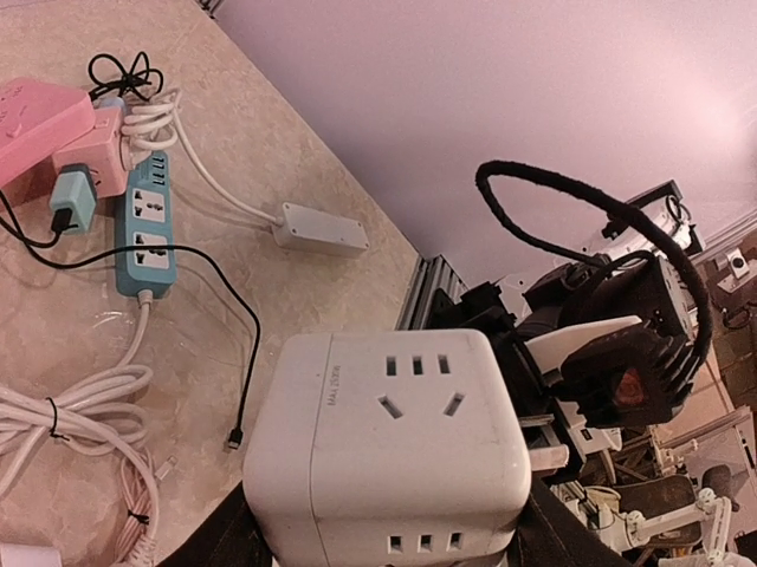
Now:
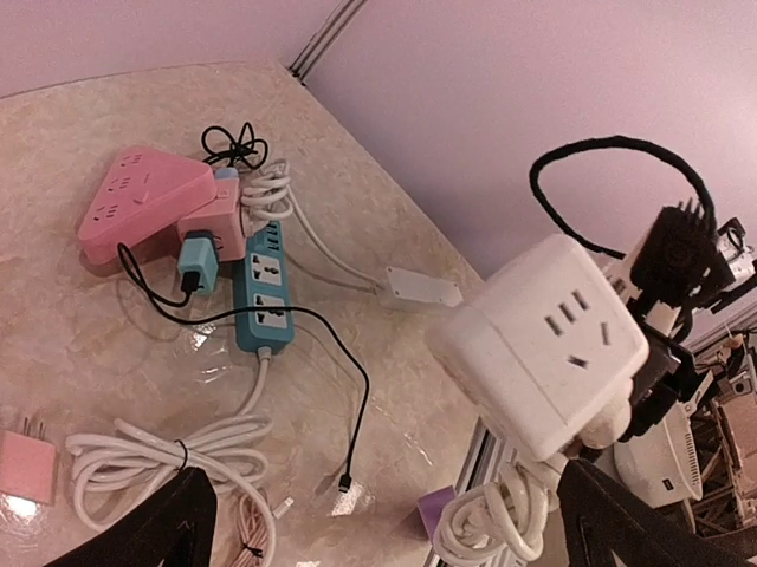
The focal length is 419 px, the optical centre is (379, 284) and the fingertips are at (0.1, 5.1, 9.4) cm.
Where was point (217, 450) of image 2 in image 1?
[91, 407]
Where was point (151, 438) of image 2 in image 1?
[18, 397]
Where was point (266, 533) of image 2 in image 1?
[151, 498]
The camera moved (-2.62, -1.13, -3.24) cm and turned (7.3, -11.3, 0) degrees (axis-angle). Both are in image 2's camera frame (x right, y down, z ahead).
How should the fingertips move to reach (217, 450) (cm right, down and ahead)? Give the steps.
Match in image 1: (91, 407)
Lens distortion: too large to triangulate
Depth: about 28.8 cm
Right of the camera: about -12.5 cm
Down from the camera: about 12.8 cm
Offset = (right, down, depth) - fingertips = (-12.5, 12.8, 28.8) - (0.1, 5.1, 9.4) = (-12.6, 7.7, 19.4) cm
Between the fingers? no
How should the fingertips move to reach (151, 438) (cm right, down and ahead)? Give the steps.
Match in image 1: (18, 397)
Lens distortion: too large to triangulate
Depth: about 24.1 cm
Right of the camera: about -15.4 cm
Down from the camera: about 10.5 cm
Offset = (right, down, depth) - fingertips = (-15.4, 10.5, 24.1) - (0.1, 5.1, 9.4) = (-15.5, 5.4, 14.7) cm
Between the fingers? no
